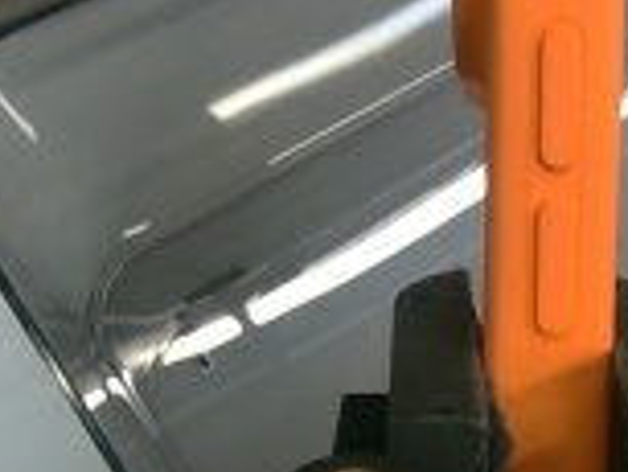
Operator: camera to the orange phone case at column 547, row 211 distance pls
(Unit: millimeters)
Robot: ~80 mm.
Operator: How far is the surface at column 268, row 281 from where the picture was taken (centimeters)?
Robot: ~24.1 cm.
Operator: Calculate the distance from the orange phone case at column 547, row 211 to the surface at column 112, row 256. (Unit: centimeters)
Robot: ~17.9 cm.
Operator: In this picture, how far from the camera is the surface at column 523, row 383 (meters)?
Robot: ~0.082 m.
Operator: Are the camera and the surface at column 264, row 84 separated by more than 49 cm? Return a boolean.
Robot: False
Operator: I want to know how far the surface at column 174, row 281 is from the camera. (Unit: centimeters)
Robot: ~24.1 cm.
